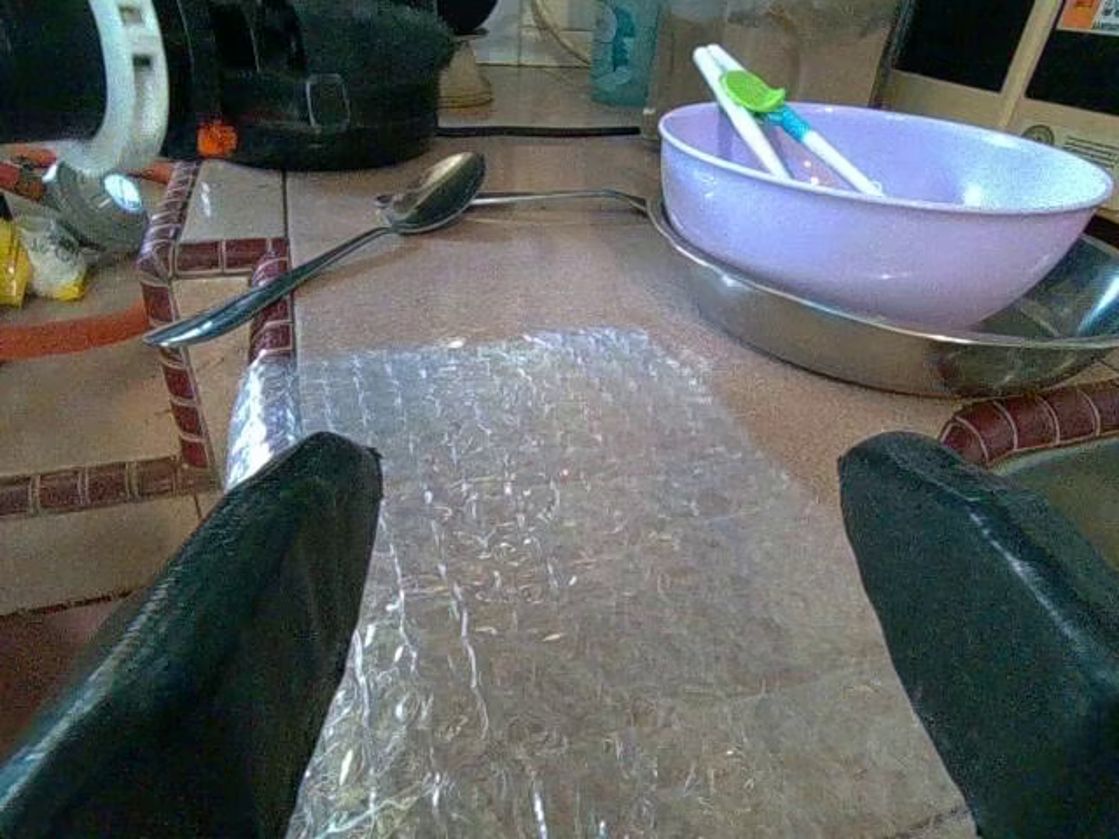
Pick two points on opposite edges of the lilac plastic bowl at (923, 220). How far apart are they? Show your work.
Physical size ~ 12.7 cm
Endpoints: (661, 170), (1067, 248)
Apparent size = sqrt((1067 - 661)**2 + (248 - 170)**2) = 413 px
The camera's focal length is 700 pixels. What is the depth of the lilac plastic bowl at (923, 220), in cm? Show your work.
Depth = focal length * physical size / apparent size = 700 * 12.7 / 413 = 21.5 cm
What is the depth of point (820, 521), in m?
0.173
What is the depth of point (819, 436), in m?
0.206
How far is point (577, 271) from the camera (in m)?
0.299
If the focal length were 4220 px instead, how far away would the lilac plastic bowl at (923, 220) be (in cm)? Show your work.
Depth = focal length * physical size / apparent size = 4220 * 12.7 / 413 = 129.8 cm
